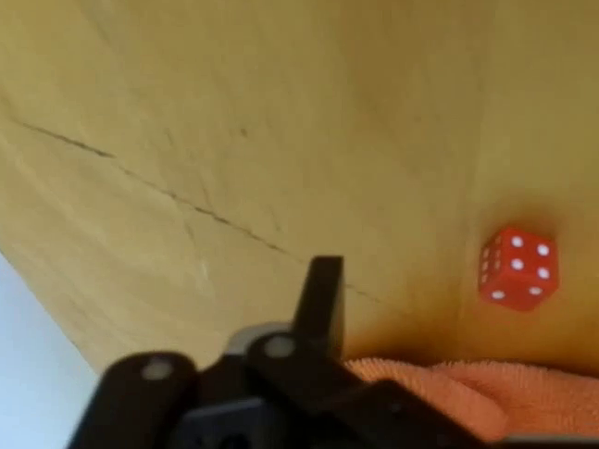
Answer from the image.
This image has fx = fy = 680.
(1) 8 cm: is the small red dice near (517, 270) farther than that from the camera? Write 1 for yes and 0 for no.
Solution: 1
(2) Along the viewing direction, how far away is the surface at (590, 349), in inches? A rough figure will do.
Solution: 8
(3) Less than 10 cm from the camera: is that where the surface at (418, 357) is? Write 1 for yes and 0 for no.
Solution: 0
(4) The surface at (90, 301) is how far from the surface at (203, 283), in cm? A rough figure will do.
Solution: 5
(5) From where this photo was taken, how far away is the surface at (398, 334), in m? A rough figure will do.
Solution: 0.23
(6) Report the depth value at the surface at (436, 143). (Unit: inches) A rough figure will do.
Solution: 6
